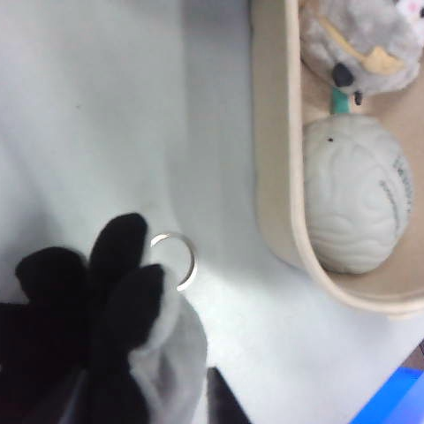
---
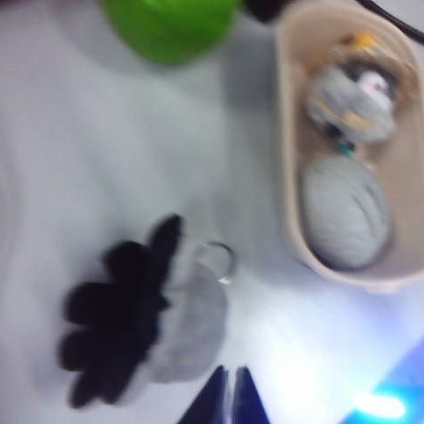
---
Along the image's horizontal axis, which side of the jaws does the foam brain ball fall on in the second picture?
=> Right
